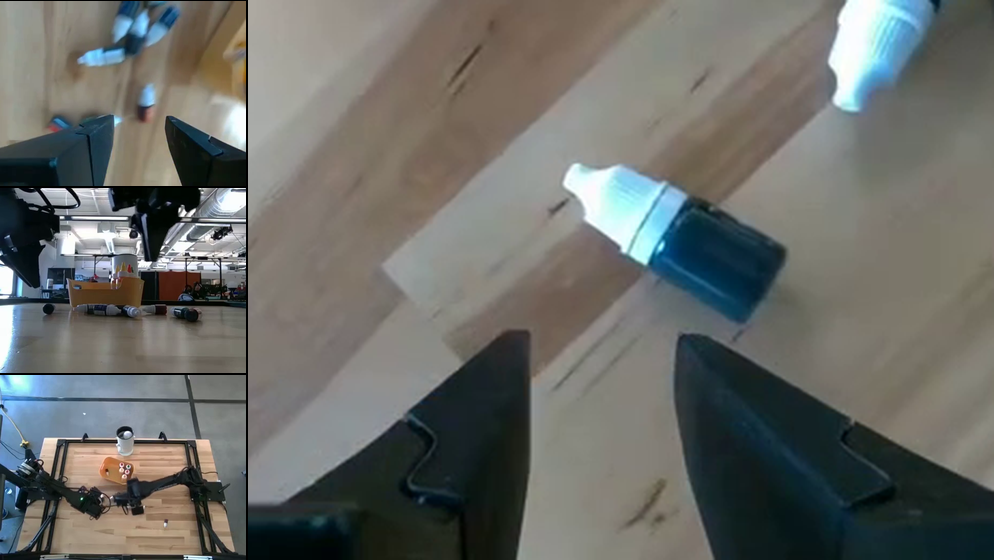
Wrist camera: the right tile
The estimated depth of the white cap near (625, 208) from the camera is fifteen centimetres.
